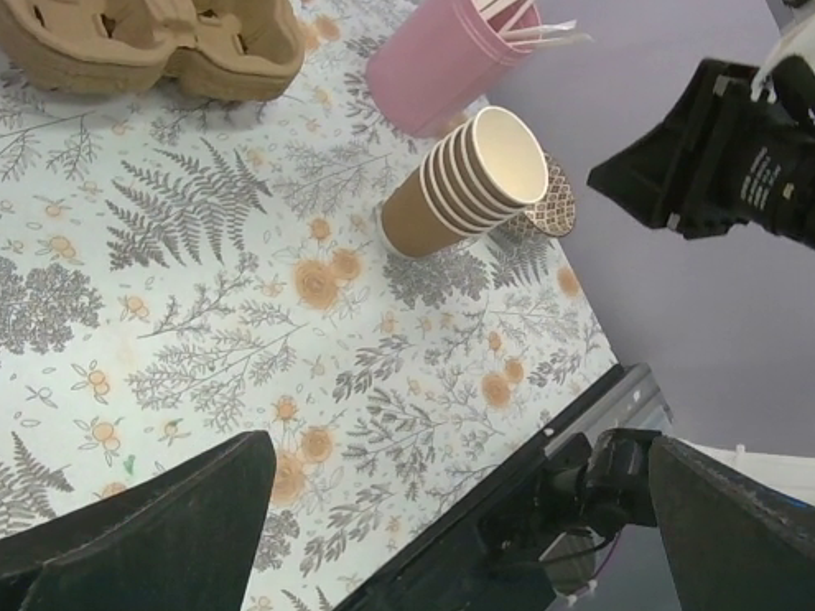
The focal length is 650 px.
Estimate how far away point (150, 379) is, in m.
0.451
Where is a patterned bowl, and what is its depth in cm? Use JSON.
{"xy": [552, 218], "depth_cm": 76.1}
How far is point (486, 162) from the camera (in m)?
0.536
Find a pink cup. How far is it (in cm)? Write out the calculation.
Location: (447, 56)
Edges: (409, 19), (487, 90)
Apparent size = √((487 - 409)² + (90 - 19)²) = 105 px
True size ≈ 10.1 cm
Distance from the camera = focal length × true size / apparent size = 650 × 10.1 / 105 = 62.5 cm
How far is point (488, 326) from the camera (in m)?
0.698
